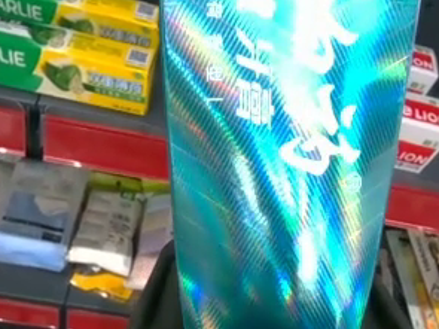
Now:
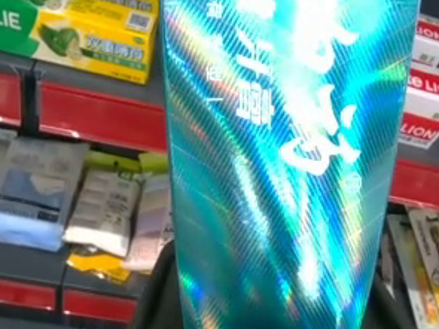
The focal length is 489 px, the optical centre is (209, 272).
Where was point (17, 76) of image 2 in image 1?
[21, 110]
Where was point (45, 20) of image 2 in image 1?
[48, 58]
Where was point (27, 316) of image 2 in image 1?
out of view
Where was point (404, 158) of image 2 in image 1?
[396, 183]
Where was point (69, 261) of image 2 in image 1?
[72, 280]
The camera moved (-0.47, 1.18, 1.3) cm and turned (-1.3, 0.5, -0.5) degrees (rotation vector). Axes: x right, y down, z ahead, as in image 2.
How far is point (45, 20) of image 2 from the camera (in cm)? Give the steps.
In image 1: (48, 58)
Lens distortion: small
Corrected for the turn = (48, 58) rotated by (1.3, -0.5, 0.5) degrees = (44, 43)
Disparity in y = 43 - 20 = 23 px
Pixels from centre = 43 - 272 = -229 px
Depth = (focal length * move down - pixels from centre * move ahead) / disparity = (489 * 1.18 - (-229) * 1.3) / 23 = (577.02 - (-297.7)) / 23 = 874.72 / 23 = 38.0 cm
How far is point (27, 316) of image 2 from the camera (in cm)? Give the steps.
In image 1: out of view, so can't triangulate
Depth: about 114.4 cm
